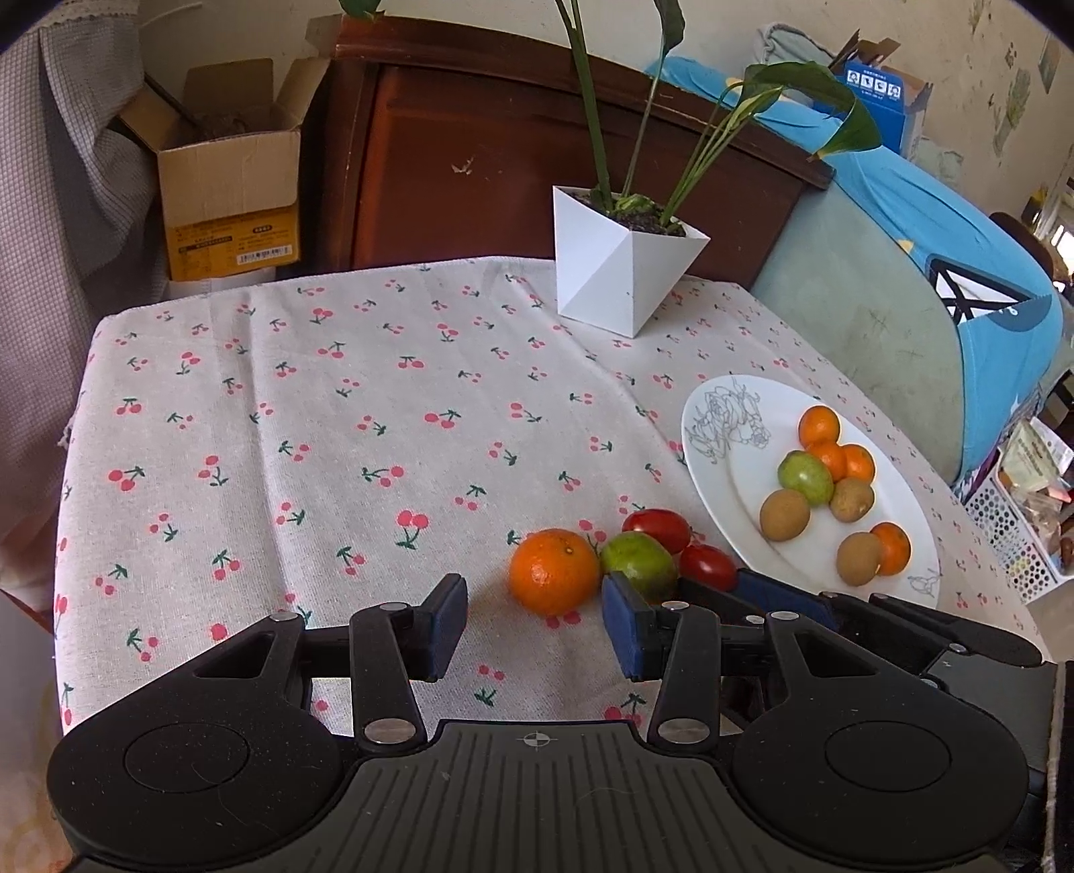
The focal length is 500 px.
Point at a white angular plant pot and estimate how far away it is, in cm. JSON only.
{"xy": [613, 274], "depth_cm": 30.3}
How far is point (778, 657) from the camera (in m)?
0.076
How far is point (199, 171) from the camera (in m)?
0.279
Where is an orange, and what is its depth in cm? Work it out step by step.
Pixel: (554, 574)
Edges: (515, 598), (589, 544)
Apparent size = sqrt((589 - 515)**2 + (598 - 544)**2) = 92 px
True size ~ 3.3 cm
Distance from the camera = focal length * true size / apparent size = 500 * 3.3 / 92 = 17.9 cm
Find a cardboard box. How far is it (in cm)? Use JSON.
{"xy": [229, 158], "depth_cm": 28.7}
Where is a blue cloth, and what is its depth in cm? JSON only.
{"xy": [904, 189], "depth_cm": 34.5}
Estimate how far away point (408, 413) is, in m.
0.234
